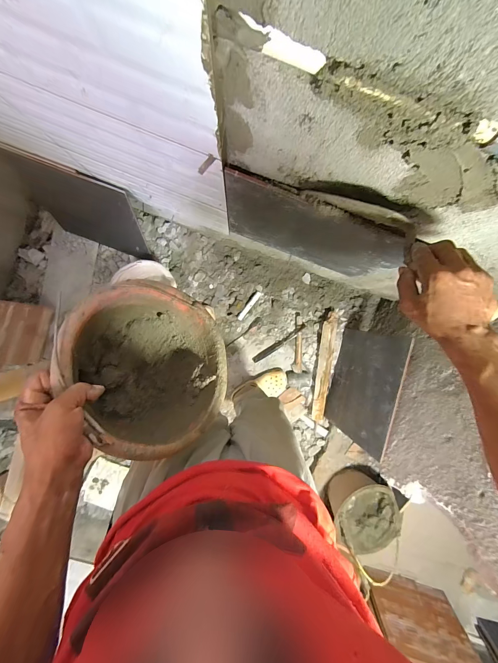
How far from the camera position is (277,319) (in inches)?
50.38

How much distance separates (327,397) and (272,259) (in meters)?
0.673

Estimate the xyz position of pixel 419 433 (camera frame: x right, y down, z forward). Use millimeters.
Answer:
(478, 287, 803)

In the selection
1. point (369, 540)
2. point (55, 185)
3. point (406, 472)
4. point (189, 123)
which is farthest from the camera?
point (369, 540)

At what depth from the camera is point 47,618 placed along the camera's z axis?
276 millimetres

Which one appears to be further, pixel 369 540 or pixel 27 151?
pixel 369 540

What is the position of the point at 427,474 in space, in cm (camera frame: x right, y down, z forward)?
(45.3, 36.3, 72.6)

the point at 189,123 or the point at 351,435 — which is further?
the point at 351,435

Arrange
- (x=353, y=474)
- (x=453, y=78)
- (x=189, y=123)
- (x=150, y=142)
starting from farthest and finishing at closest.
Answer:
(x=353, y=474)
(x=150, y=142)
(x=189, y=123)
(x=453, y=78)

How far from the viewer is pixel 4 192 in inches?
41.11

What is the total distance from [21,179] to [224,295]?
0.868 metres

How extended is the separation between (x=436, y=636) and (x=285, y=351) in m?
1.327

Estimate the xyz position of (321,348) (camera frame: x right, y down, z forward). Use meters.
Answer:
(0.315, 0.074, 1.243)

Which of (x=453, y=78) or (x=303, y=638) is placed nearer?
(x=303, y=638)

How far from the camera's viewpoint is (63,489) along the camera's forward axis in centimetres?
29.7

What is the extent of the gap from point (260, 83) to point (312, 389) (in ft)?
3.844

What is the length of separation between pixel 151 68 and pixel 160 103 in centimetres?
5.4

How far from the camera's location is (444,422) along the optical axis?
745 mm

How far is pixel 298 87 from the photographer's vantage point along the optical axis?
273 millimetres

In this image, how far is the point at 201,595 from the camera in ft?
0.688

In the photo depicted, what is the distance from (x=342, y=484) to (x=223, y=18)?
1.486 metres

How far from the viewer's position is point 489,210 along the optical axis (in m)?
0.354

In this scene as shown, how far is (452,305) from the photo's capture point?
33.3 cm
